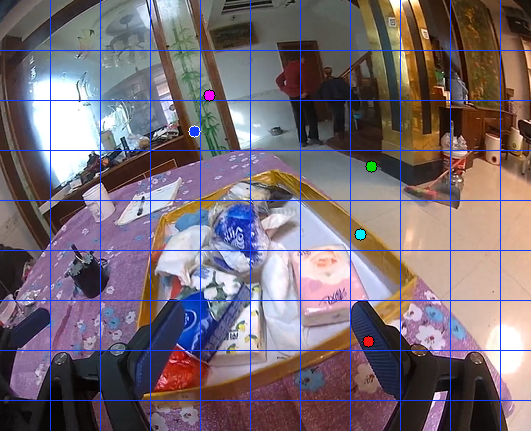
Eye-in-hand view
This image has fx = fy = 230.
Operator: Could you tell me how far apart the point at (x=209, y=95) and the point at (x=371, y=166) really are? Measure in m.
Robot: The distance is about 1.823 metres.
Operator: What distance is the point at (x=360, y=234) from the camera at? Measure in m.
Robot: Roughly 0.212 metres.
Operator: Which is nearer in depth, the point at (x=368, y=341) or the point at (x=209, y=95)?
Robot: That would be the point at (x=368, y=341).
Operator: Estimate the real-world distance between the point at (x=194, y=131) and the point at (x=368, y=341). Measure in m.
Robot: roughly 1.527 metres
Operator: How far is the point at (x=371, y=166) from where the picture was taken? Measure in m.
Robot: Roughly 2.304 metres from the viewpoint.
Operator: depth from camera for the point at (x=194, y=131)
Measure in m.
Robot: Around 1.387 metres.
